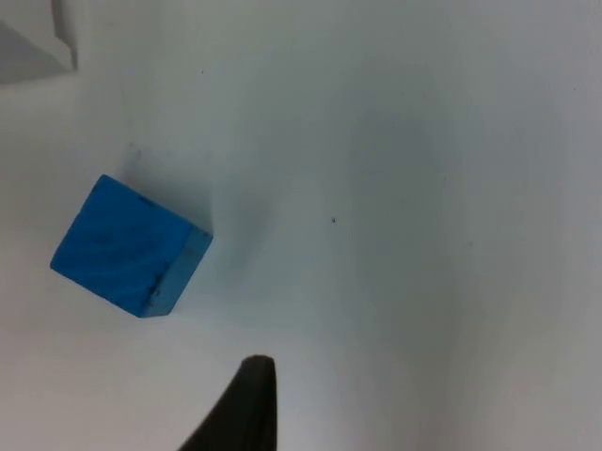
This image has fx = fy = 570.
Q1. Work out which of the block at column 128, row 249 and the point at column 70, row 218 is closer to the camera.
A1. The block at column 128, row 249 is closer to the camera.

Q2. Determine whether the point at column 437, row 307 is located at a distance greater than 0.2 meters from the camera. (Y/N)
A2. Y

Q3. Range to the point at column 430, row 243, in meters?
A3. Around 0.306 meters.

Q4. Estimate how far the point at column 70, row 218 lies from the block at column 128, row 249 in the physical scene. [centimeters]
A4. I'd say 7.3 centimeters.

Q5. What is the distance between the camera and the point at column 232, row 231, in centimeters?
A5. It's 31.0 centimeters away.

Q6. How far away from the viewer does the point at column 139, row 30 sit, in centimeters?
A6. It's 32.5 centimeters away.

